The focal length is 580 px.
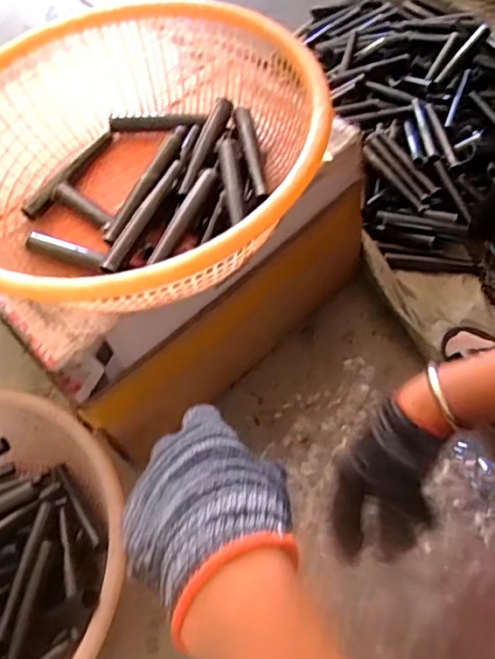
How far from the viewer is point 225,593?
233mm

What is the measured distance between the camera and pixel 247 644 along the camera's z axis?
226 millimetres

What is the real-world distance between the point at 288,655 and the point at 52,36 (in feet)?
2.196

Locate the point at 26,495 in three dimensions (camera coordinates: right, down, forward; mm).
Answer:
(-276, 207, 746)

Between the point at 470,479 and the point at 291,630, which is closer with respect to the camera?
the point at 291,630

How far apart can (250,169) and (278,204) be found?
14.3cm

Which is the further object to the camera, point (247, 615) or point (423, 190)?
point (423, 190)

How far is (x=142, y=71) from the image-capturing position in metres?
0.713

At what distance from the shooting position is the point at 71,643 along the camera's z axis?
26.57 inches

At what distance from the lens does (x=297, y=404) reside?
81.6 centimetres

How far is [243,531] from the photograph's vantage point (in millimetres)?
250

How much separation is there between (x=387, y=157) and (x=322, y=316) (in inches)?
11.55

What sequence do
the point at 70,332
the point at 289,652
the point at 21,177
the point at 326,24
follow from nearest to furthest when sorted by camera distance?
the point at 289,652 < the point at 70,332 < the point at 21,177 < the point at 326,24

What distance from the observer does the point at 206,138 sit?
0.638m

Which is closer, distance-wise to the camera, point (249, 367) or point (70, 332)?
point (70, 332)

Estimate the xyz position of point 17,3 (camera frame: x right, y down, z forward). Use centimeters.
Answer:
(-57.2, -81.1, 142.2)

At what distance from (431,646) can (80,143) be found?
2.331 ft

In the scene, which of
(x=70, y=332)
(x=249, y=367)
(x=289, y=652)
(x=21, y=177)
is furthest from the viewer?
(x=249, y=367)

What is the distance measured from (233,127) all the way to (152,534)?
51.3 centimetres

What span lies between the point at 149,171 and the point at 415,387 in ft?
1.192

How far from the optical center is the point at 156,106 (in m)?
0.739

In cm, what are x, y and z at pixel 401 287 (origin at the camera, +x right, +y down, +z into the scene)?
(23.8, -6.6, 89.7)

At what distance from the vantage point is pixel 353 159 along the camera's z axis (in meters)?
0.694
